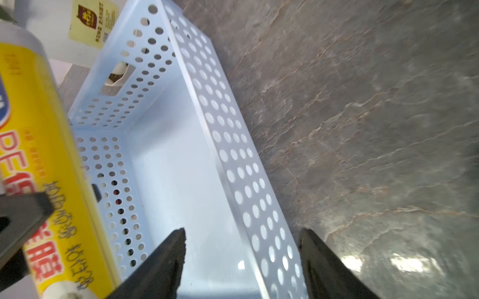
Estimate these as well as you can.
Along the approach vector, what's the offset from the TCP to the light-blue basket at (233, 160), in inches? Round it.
~2 in
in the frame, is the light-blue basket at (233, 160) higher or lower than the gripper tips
higher
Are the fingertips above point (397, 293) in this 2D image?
yes
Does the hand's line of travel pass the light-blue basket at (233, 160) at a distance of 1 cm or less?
no
